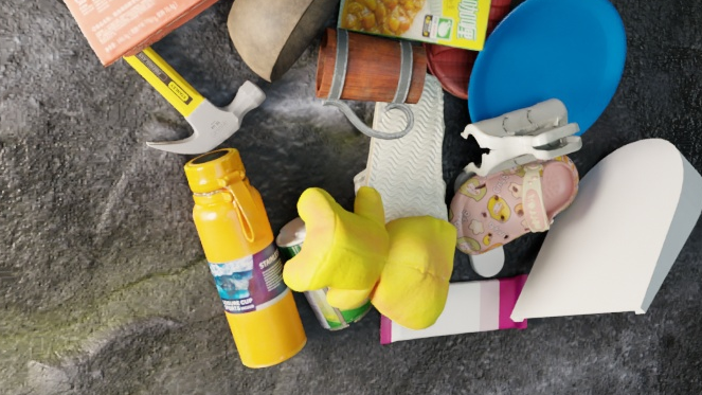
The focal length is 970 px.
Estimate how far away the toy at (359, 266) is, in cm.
104.1
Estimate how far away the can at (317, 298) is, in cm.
109.7
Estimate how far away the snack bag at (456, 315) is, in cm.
118.6
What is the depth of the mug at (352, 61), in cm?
107.6
